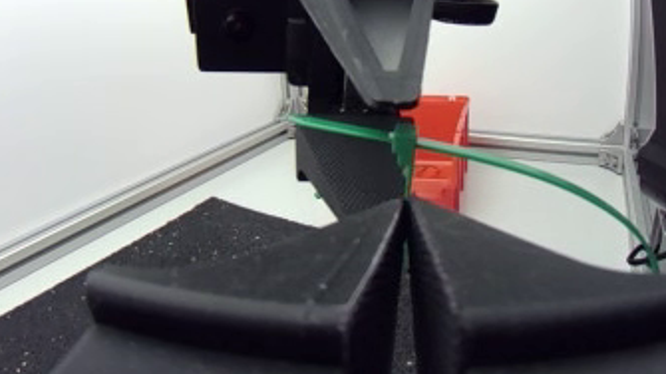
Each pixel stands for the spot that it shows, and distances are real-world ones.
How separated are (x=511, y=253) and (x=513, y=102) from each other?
79.4 cm

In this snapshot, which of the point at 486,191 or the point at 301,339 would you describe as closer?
the point at 301,339

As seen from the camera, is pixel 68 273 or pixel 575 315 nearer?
pixel 575 315

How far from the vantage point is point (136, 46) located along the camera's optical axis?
66.3cm

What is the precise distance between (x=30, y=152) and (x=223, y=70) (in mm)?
516

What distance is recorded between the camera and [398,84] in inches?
4.34

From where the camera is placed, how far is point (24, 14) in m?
0.484

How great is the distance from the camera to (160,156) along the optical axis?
0.754 meters

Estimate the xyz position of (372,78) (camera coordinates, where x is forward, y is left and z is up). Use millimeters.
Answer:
(112, -10, 27)

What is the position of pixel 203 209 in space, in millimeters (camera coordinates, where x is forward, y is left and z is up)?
(661, 194, -40)

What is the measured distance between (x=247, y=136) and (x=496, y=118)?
0.496 metres

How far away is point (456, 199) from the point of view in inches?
24.13

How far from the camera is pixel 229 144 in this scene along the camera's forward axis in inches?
34.18

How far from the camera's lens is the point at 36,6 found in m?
0.496

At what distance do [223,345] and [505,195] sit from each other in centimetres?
66.6

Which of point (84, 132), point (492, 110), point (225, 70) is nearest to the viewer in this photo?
point (225, 70)

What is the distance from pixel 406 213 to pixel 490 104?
772 millimetres

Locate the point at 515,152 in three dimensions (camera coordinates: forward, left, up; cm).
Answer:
(78.1, -33.5, 5.7)

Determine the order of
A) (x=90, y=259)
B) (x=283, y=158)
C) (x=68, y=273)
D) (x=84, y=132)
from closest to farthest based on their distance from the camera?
(x=68, y=273), (x=90, y=259), (x=84, y=132), (x=283, y=158)

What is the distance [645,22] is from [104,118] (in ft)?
2.883

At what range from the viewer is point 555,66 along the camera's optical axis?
2.323 feet

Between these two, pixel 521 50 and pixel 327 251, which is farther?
pixel 521 50

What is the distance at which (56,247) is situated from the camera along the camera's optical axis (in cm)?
55.6
